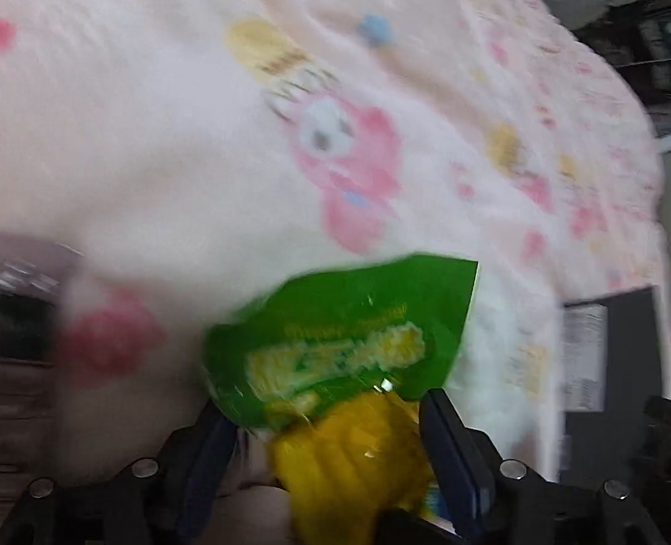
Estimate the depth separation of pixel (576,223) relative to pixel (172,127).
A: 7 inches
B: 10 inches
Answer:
B
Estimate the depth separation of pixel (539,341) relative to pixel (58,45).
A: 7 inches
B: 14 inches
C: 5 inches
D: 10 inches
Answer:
A
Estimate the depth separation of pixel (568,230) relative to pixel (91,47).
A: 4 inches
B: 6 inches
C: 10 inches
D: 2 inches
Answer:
C
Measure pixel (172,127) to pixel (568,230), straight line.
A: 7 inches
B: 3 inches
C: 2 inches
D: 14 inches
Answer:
D
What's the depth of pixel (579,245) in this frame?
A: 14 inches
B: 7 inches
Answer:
A
